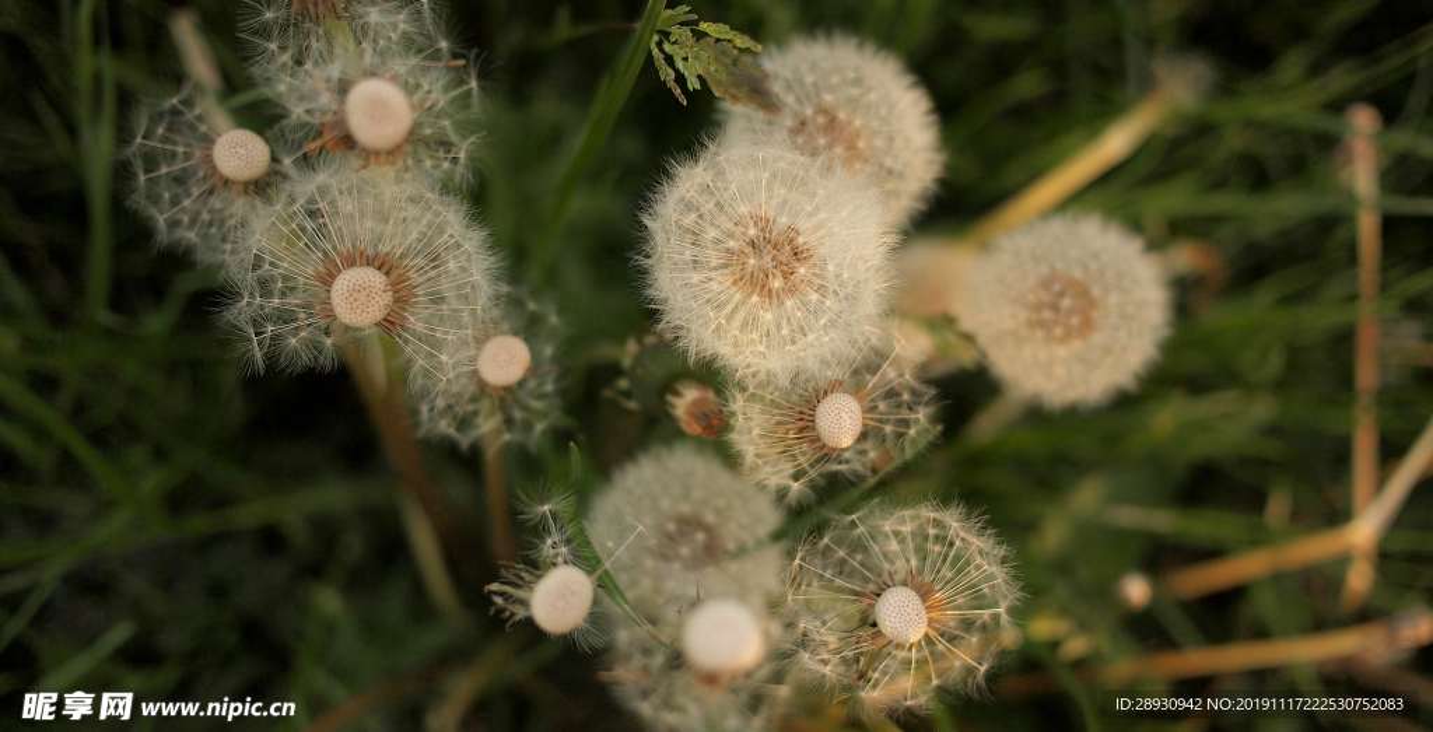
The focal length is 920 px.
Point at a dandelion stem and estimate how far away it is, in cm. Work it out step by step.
Location: (1365, 336)
Edges: (1356, 606), (1369, 108)
Apparent size = √((1369 − 1356)² + (606 − 108)²) = 498 px
True size ≈ 9.5 cm
Distance = focal length × true size ÷ apparent size = 920 × 9.5 ÷ 498 = 17.6 cm
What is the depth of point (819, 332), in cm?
10.3
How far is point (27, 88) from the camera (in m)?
0.159
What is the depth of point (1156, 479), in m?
0.190
